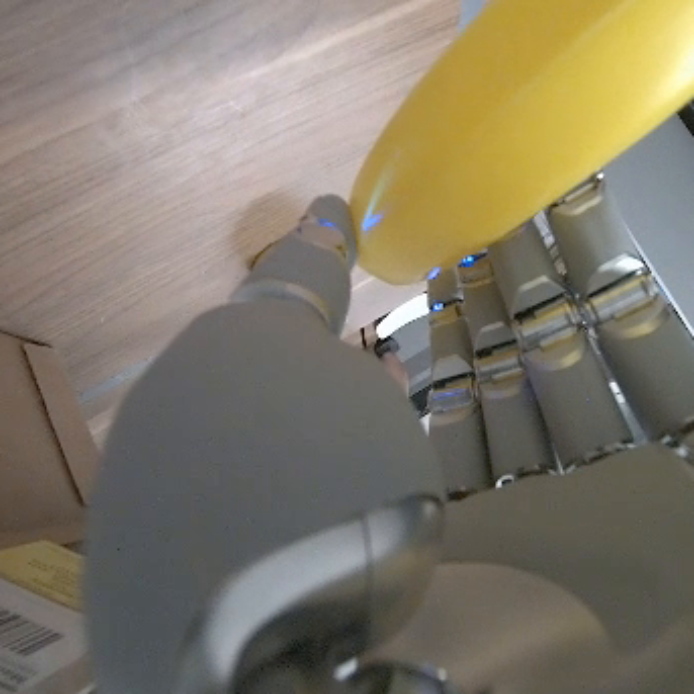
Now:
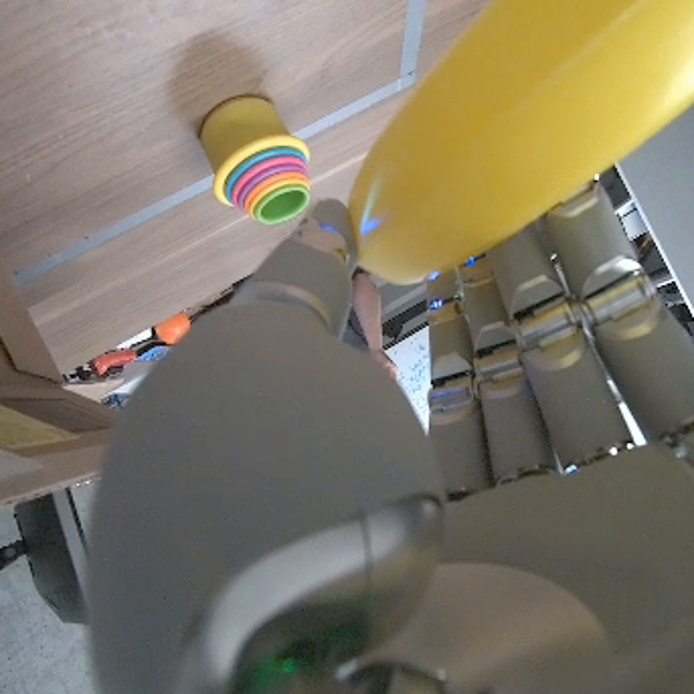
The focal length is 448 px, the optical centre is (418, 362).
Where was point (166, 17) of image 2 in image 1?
[232, 190]
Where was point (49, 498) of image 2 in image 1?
hidden
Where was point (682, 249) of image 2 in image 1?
out of view
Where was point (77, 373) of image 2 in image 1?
hidden
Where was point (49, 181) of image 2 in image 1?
[120, 320]
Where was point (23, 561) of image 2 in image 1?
hidden
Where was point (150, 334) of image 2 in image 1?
hidden
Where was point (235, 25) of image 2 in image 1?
[288, 187]
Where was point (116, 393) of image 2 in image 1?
hidden
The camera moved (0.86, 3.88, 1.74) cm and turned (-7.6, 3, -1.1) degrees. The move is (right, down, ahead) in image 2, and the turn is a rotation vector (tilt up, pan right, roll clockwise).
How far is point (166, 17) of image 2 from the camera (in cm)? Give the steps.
In image 1: (232, 190)
Lens distortion: small, but non-square pixels can throw off triangulation
Depth: about 27.0 cm
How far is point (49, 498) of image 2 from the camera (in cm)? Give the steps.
In image 1: hidden, so can't triangulate
Depth: about 80.8 cm
